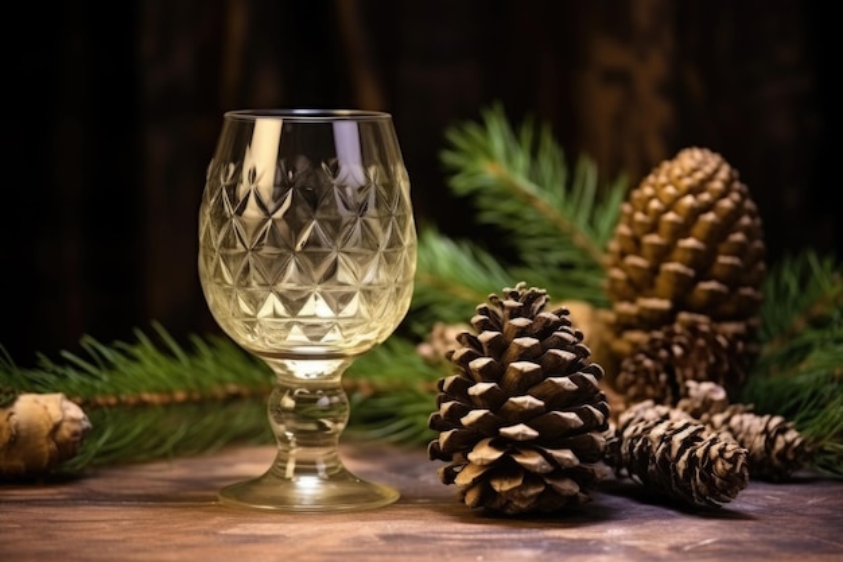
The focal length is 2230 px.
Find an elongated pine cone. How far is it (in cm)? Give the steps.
Position in the image: (520, 410)
Endpoints: (520, 283), (520, 512)
Span in pixels = 512 − 283 = 229 px
True span ≈ 8.0 cm
Depth = focal length × true span / span in pixels = 2230 × 8.0 / 229 = 77.9 cm
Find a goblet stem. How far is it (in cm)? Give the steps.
Position in the image: (309, 445)
Endpoints: (307, 359), (309, 510)
Span in pixels = √((309 − 307)² + (510 − 359)²) = 151 px
True span ≈ 5.6 cm
Depth = focal length × true span / span in pixels = 2230 × 5.6 / 151 = 82.7 cm
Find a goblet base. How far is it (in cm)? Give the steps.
Position in the image: (309, 493)
Endpoints: (218, 493), (399, 493)
Span in pixels = 399 − 218 = 181 px
True span ≈ 6.6 cm
Depth = focal length × true span / span in pixels = 2230 × 6.6 / 181 = 81.3 cm
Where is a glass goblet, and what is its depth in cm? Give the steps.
Position in the image: (307, 279)
Endpoints: (307, 109), (310, 508)
Span in pixels = √((310 − 307)² + (508 − 109)²) = 399 px
True span ≈ 14.4 cm
Depth = focal length × true span / span in pixels = 2230 × 14.4 / 399 = 80.5 cm
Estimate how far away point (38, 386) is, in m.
0.880
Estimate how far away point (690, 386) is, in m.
0.870
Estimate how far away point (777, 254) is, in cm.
105.7
